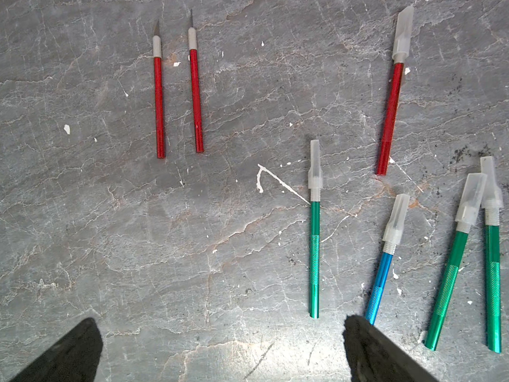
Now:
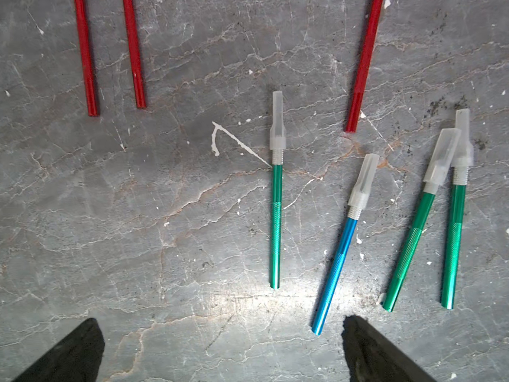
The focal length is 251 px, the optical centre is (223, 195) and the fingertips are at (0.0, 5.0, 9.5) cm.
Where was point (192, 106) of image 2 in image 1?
[241, 151]
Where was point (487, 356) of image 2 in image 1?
out of view
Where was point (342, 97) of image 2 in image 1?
[371, 145]
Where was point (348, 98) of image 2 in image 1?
[377, 146]
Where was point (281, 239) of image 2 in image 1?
[319, 271]
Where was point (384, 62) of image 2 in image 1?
[408, 117]
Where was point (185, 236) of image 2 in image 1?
[231, 263]
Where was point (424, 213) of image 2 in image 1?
[459, 252]
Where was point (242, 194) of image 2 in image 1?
[283, 227]
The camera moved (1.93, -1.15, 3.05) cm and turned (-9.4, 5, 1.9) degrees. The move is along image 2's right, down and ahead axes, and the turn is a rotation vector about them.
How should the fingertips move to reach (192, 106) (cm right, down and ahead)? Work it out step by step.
In image 1: (241, 151)
Lens distortion: small
Without the rotation = (241, 151) rotated by (9.4, -5, -1.9) degrees = (217, 107)
Shift in x = 217 - 192 = 25 px
Pixels from centre = 217 - 223 = -6 px
Depth = (focal length * move right - pixels from centre * move ahead) / shift = (251 * 1.93 - (-6) * 3.05) / 25 = (484.43 - (-18.3)) / 25 = 502.73 / 25 = 20.1 cm
Right of the camera ≈ -2.4 cm
Down from the camera ≈ -6.7 cm
Offset = (right, down, depth) - fingertips = (-2.4, -6.7, 20.1) - (0.0, 5.0, 9.5) = (-2.4, -11.7, 10.6) cm
Between the fingers? no
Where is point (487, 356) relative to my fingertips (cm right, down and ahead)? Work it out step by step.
In image 1: out of view, so can't triangulate
Depth ≈ 21.1 cm
Right of the camera ≈ 22.3 cm
Down from the camera ≈ 12.8 cm
Offset = (right, down, depth) - fingertips = (22.3, 12.8, 21.1) - (0.0, 5.0, 9.5) = (22.3, 7.8, 11.6) cm
Between the fingers? no
